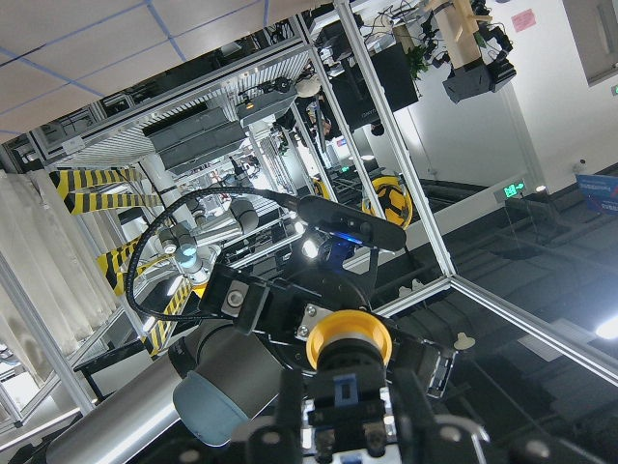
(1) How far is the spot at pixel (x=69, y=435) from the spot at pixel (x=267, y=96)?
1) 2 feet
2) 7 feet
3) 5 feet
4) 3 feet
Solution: 2
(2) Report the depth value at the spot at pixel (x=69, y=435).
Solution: 2 feet.
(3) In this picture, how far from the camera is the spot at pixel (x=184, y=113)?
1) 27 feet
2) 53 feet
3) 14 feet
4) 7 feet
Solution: 4
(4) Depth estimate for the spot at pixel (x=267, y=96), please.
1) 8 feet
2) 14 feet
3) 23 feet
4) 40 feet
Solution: 1
